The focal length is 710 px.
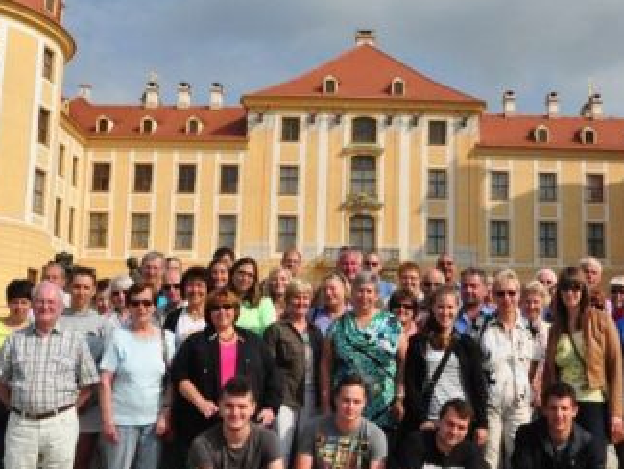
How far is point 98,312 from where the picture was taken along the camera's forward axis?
271 inches

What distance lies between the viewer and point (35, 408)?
5106mm

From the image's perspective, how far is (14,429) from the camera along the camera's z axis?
202 inches

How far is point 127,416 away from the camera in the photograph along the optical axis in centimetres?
541

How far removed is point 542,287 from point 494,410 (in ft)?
4.49

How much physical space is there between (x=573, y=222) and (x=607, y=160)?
403 cm

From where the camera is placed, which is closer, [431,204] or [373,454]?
[373,454]

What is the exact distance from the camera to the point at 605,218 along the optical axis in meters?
37.7

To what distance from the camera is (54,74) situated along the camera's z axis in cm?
3156

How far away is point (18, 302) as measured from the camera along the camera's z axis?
5732mm

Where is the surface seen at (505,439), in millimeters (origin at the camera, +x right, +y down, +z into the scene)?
(1483, 1566, 5306)

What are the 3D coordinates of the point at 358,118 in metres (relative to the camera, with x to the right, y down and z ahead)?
(2.54, -6.25, 38.61)

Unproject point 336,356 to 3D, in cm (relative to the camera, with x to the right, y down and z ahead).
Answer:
(19, 92, 539)

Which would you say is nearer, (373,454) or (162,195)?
(373,454)

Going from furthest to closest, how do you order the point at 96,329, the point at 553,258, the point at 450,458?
the point at 553,258, the point at 96,329, the point at 450,458

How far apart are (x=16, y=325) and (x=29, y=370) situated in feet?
2.85

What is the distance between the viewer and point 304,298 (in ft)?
18.6

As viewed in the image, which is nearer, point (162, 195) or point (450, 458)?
point (450, 458)

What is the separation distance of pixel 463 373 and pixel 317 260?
3254 centimetres

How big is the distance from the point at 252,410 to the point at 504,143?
119 feet

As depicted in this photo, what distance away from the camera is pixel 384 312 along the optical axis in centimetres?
550

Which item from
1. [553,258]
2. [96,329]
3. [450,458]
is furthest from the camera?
[553,258]

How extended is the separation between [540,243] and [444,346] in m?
34.8
